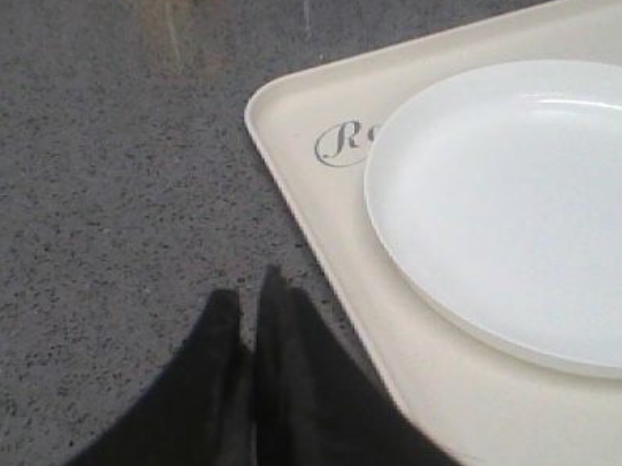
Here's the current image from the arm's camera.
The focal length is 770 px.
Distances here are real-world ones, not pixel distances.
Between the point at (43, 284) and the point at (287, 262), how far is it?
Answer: 10.8 centimeters
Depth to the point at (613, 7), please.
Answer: 47.0 centimeters
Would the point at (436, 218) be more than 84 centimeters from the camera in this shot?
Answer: no
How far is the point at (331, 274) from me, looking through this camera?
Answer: 32.1 centimeters
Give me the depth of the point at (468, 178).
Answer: 37.0 centimeters
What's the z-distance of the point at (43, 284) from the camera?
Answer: 33.9 centimeters
